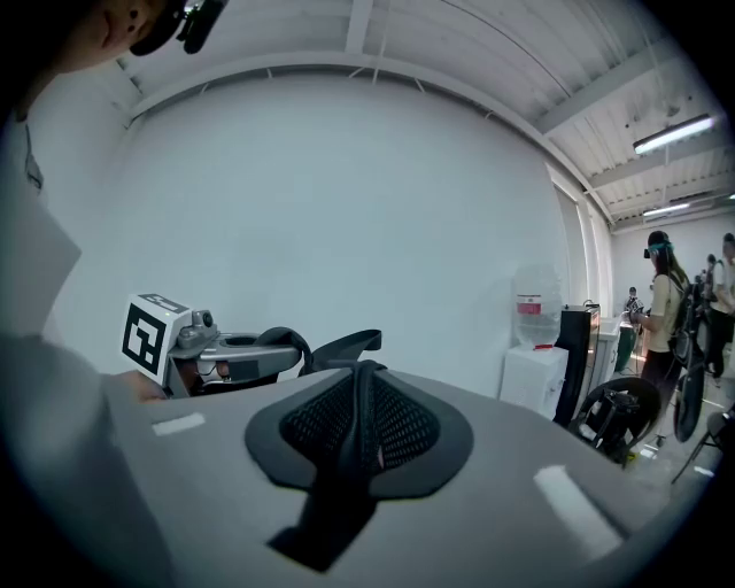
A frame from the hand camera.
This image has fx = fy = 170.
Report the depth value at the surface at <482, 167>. about 37.7 inches
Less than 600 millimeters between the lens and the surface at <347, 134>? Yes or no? no
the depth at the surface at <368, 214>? about 30.7 inches
